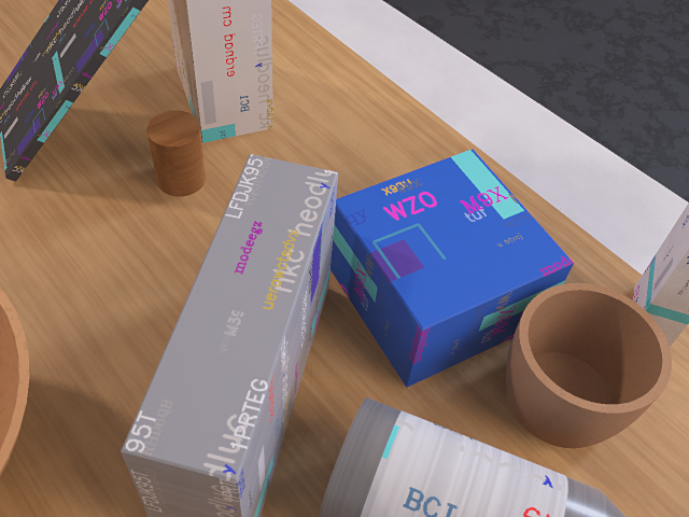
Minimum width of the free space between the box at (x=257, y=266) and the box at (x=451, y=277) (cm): 0.6
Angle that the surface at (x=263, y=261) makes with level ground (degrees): 0
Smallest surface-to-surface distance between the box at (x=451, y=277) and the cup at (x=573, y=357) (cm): 0.5
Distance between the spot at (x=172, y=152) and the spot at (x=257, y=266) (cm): 13.4
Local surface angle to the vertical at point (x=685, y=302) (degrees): 0
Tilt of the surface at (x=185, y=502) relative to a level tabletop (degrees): 90
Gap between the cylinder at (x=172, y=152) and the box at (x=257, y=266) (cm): 6.5
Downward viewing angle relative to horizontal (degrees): 53
